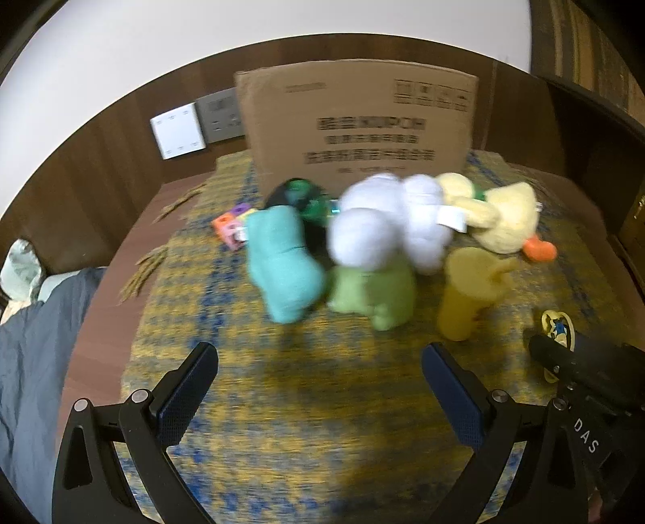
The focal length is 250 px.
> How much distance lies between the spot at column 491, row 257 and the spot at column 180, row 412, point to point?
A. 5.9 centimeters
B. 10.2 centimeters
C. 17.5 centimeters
C
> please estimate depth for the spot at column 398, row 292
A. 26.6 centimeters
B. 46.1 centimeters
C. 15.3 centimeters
C
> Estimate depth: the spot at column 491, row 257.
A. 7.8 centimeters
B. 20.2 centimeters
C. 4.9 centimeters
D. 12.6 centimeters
D
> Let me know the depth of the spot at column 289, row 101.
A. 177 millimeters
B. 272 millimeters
A
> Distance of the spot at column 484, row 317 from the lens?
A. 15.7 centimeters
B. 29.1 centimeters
A
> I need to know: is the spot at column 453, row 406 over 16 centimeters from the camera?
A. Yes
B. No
B
